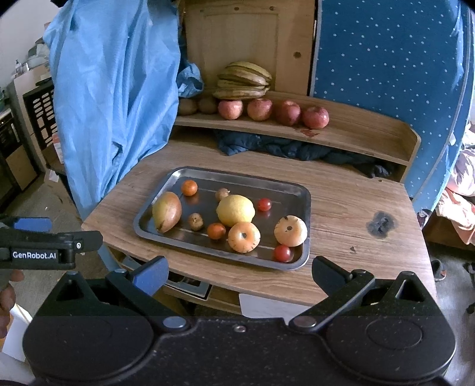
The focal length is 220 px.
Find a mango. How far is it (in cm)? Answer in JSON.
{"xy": [167, 211], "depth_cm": 33.9}
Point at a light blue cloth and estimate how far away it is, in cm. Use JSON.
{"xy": [116, 89], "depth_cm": 36.5}
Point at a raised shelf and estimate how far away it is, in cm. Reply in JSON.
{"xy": [356, 131], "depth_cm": 51.0}
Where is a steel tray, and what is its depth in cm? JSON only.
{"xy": [300, 190], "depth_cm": 42.6}
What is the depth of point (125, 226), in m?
0.37
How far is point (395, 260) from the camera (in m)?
0.31
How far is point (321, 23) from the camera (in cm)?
36.9
